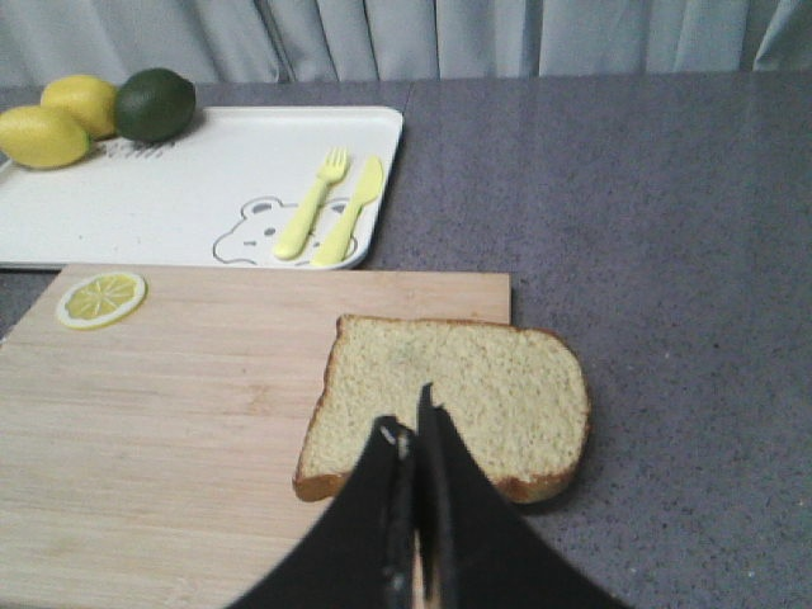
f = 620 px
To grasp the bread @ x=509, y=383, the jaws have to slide right.
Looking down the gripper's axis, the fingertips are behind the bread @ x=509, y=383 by 19.4cm.
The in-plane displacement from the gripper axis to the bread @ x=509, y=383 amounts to 5.2cm to the right and 9.1cm down.
